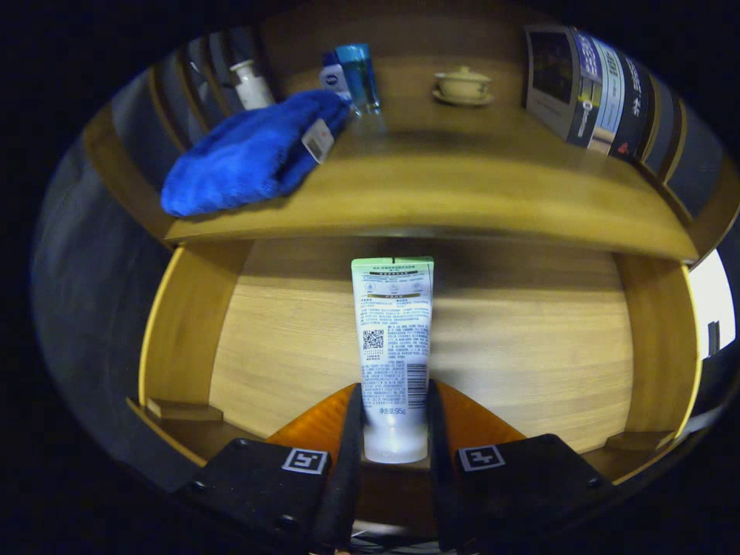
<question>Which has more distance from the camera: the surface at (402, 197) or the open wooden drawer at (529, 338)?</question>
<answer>the open wooden drawer at (529, 338)</answer>
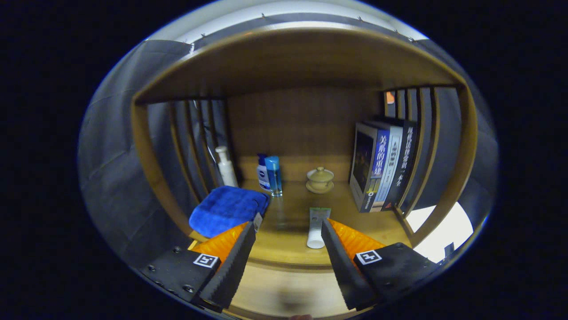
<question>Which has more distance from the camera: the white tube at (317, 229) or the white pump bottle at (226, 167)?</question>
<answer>the white pump bottle</answer>
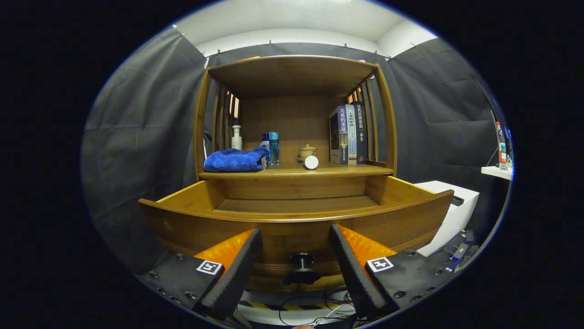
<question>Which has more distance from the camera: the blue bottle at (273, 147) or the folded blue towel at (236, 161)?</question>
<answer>the blue bottle</answer>
